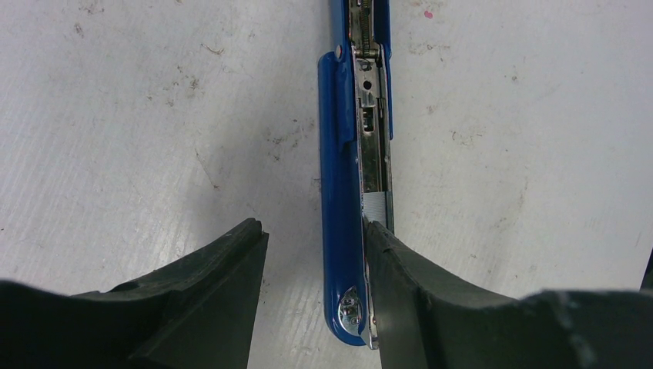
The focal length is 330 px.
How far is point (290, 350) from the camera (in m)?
0.17
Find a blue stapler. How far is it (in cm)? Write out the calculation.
Location: (354, 67)
Endpoints: (321, 175), (390, 173)
Apparent span = sqrt((390 - 321)^2 + (175 - 173)^2) = 69 px
Real span: about 3.4 cm
Depth = focal length * real span / apparent span = 330 * 3.4 / 69 = 16.3 cm
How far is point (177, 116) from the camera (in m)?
0.16
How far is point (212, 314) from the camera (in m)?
0.08
